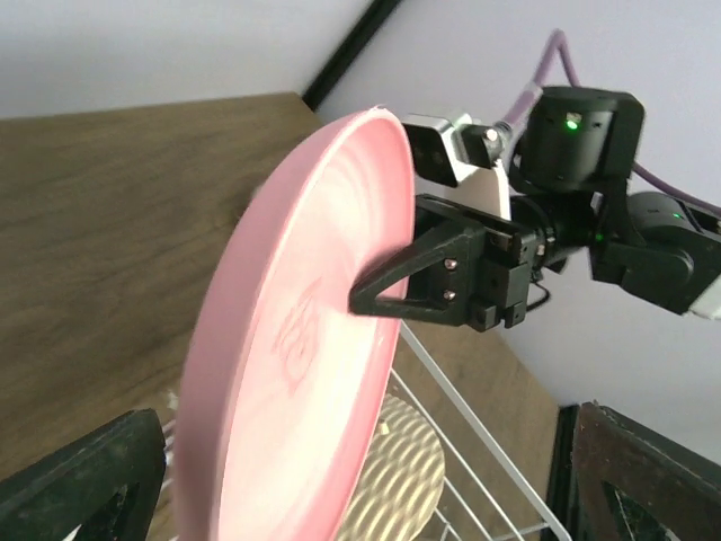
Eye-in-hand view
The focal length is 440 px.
**Question:** What advance is still needed to bring the fingertips level with the pink plate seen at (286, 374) (mm)? Tell me briefly.
**Answer:** Looks like 81 mm.

**Question:** For this frame, decide whether the end effector is aligned with the pink plate to within 30 mm. Return a boolean.
**Answer:** False

